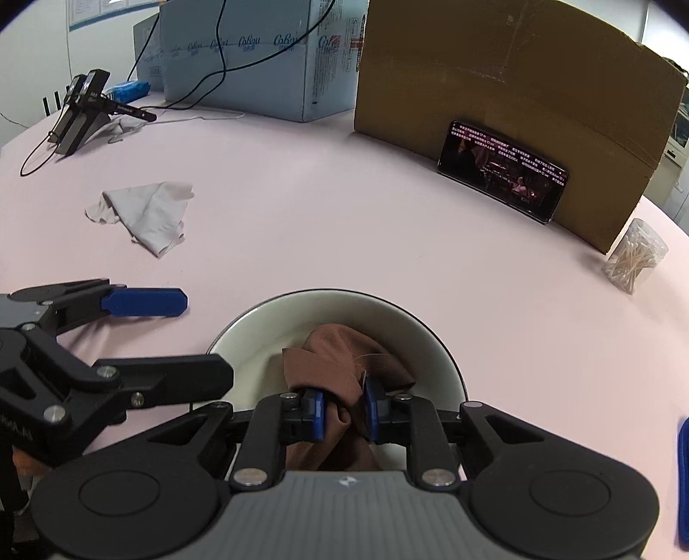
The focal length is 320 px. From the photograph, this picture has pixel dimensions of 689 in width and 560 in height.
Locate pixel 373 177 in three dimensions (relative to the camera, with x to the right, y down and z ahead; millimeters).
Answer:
(34, -150, 355)

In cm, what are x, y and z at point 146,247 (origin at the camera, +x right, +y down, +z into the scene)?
(-17.7, -5.1, 24.4)

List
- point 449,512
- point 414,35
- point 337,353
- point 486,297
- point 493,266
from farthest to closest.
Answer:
point 414,35
point 493,266
point 486,297
point 337,353
point 449,512

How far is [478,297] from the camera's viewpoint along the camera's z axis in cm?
24.3

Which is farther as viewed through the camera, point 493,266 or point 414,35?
point 414,35

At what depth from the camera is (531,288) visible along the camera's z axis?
0.851 feet

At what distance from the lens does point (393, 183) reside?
35.0 centimetres

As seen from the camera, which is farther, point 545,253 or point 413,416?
point 545,253

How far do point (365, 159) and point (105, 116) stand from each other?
0.550m

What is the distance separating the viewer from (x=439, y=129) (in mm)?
375

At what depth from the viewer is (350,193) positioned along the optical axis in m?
0.325

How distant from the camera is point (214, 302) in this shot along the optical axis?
0.703ft

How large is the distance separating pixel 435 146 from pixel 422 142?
0.020m

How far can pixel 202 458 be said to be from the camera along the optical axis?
0.206ft

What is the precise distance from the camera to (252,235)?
26.6cm

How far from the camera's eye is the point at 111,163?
0.369 meters

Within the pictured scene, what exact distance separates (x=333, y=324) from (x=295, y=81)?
1.500 feet

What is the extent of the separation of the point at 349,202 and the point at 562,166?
271mm

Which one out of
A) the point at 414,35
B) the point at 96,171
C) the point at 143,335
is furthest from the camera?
the point at 96,171

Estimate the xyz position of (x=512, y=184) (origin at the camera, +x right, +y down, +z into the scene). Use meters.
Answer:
(0.207, -0.150, 0.340)

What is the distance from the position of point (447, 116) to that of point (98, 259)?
0.435 metres

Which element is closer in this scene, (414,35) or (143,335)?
(143,335)

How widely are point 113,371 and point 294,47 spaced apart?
505 millimetres
